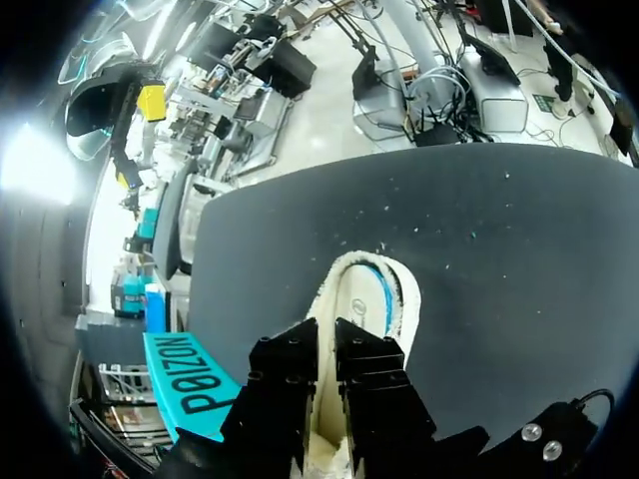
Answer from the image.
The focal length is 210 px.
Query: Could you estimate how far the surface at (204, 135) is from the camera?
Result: 112.3 in
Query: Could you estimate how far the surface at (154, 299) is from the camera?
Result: 37.6 in
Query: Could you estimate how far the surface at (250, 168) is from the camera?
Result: 69.4 in
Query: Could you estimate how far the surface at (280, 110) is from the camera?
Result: 63.5 in
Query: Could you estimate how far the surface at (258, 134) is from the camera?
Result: 65.3 in
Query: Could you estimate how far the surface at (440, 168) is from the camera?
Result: 6.7 in
